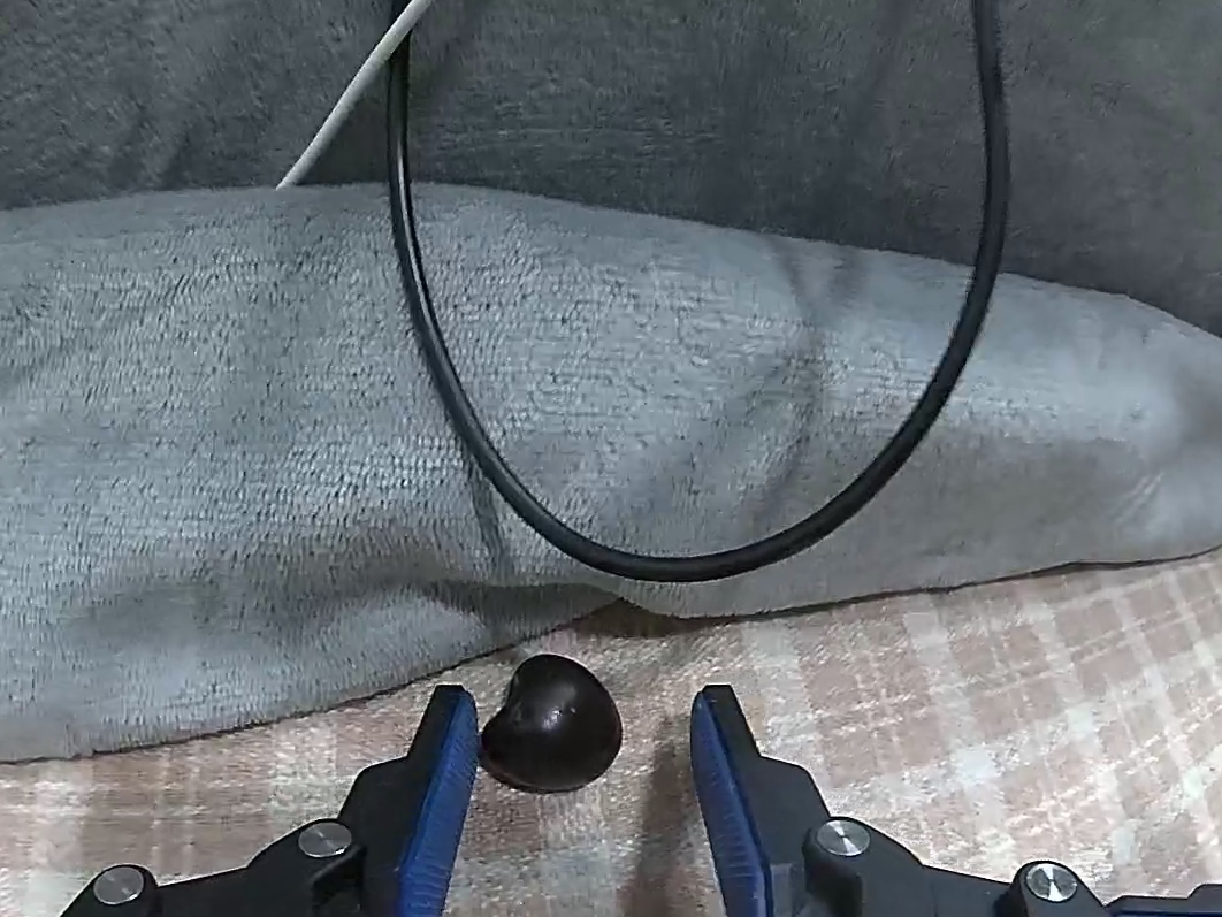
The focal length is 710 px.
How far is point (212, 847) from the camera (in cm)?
9.9
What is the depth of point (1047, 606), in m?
0.179
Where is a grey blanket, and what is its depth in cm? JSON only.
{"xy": [139, 472], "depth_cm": 9.3}
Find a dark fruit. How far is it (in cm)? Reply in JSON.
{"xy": [551, 724], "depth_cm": 11.5}
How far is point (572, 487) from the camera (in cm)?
11.0
